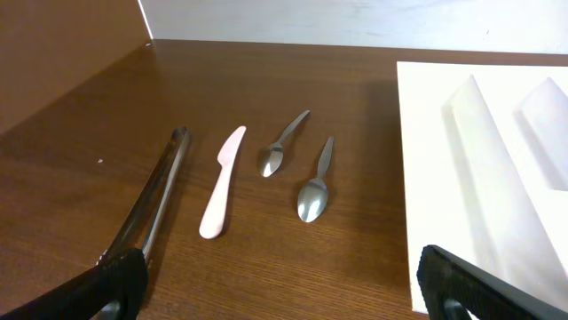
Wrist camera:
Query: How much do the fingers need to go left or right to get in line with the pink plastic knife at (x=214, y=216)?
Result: Seen from the wrist camera, the pink plastic knife at (x=214, y=216) is offset from the fingertips by 2.7in to the left.
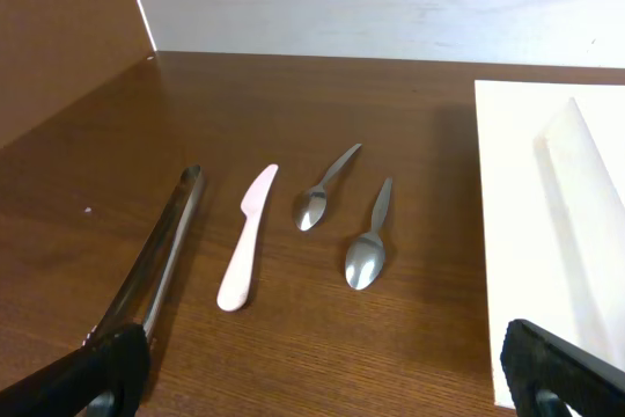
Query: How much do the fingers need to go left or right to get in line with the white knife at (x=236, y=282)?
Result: Seen from the wrist camera, the white knife at (x=236, y=282) is offset from the fingertips by 2.6in to the left.
